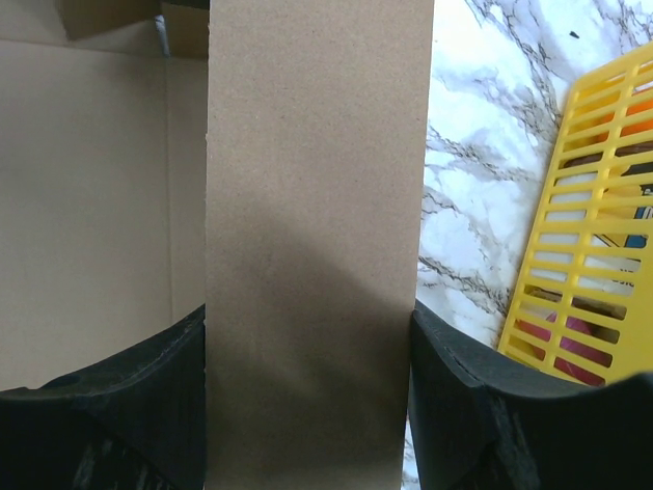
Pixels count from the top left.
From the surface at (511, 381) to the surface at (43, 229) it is twenty-seven centimetres.
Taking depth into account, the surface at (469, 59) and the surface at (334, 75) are twenty-five centimetres apart.
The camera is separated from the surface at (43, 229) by twenty-four centimetres.
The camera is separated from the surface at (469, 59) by thirty-two centimetres.
